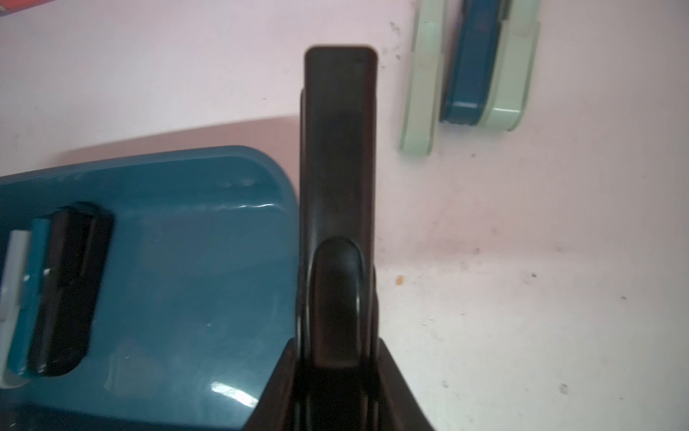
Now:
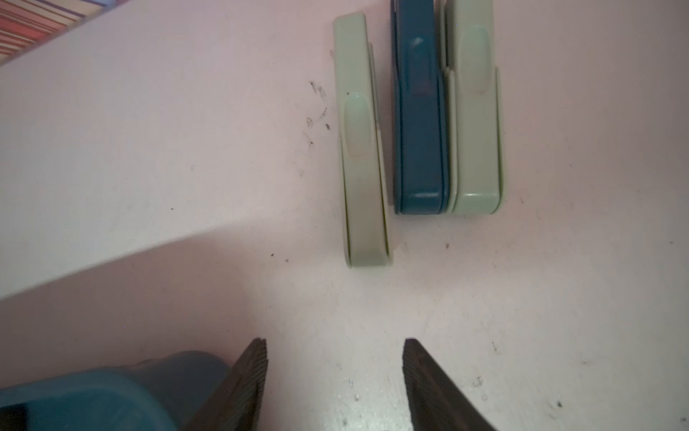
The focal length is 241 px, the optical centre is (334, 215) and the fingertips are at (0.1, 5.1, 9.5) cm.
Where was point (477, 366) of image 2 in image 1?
[478, 241]
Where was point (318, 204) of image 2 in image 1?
[381, 112]
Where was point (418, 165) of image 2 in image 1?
[466, 83]
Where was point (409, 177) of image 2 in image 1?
[457, 91]
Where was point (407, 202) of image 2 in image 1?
[452, 110]
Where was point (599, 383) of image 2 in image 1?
[566, 265]
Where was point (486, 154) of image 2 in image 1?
[517, 82]
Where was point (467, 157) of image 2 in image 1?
[502, 82]
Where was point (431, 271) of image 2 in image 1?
[457, 171]
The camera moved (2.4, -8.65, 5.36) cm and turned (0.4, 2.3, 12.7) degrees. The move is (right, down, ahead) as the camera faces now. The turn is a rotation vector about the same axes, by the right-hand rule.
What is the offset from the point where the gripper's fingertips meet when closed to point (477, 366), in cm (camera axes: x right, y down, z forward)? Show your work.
Match in image 1: (478, 241)
Lens distortion: small
With the camera's turn undone = (478, 241) rotated by (-0.4, -2.3, -12.7) degrees = (468, 212)
Parallax in y = 212 - 366 = -154 px
Pixels from centre = 212 - 215 = -3 px
Depth = (focal length * move down - pixels from centre * move ahead) / parallax = (241 * (-8.65) - (-3) * 5.36) / (-154) = (-2084.65 - (-16.08)) / (-154) = -2068.57 / (-154) = 13.4 cm
Right of the camera ≈ 7.9 cm
Down from the camera ≈ 7.9 cm
From the fingertips = (right, down, depth) - fingertips = (7.9, 7.9, 13.4) - (0.1, 5.1, 9.5) = (7.8, 2.8, 3.9) cm
Would closing now pinch that exact spot? no
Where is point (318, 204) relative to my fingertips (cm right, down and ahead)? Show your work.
Match in image 1: (381, 112)
Lens distortion: small, but non-square pixels can throw off triangulation
Estimated depth ≈ 17.0 cm
Right of the camera = (x - centre x) * depth / focal length = (318 - 334) * 17.0 / 241 = -1.1 cm
Down from the camera = (y - centre y) * depth / focal length = (204 - 215) * 17.0 / 241 = -0.8 cm
From the fingertips = (right, down, depth) - fingertips = (-1.1, -0.8, 17.0) - (0.1, 5.1, 9.5) = (-1.2, -5.9, 7.5) cm
Would closing now pinch that exact spot? no
